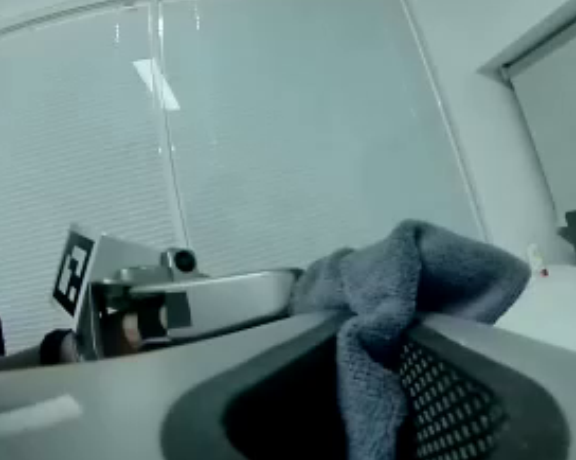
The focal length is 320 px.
Judging from the image, how far is the surface at (363, 323) from the surface at (172, 130), in centimetres? Format: JSON -> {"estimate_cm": 105.5}
Depth of the blue cloth near (394, 297) from the viewer, in centimetres? Format: JSON -> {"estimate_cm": 10.1}
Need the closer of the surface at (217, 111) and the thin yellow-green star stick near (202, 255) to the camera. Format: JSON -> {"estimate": null}
